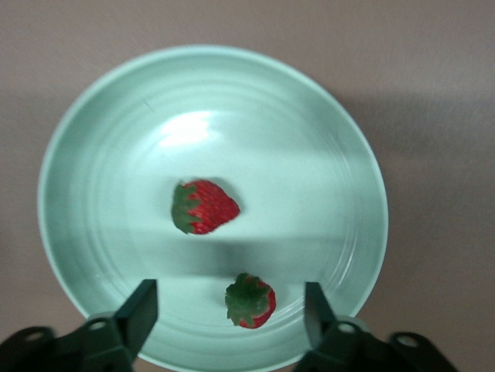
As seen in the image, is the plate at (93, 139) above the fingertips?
yes
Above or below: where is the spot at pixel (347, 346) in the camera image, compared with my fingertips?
below
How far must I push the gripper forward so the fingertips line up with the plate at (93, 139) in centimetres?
1.4 centimeters
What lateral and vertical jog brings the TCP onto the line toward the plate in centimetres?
left 8.0 centimeters, up 9.0 centimeters
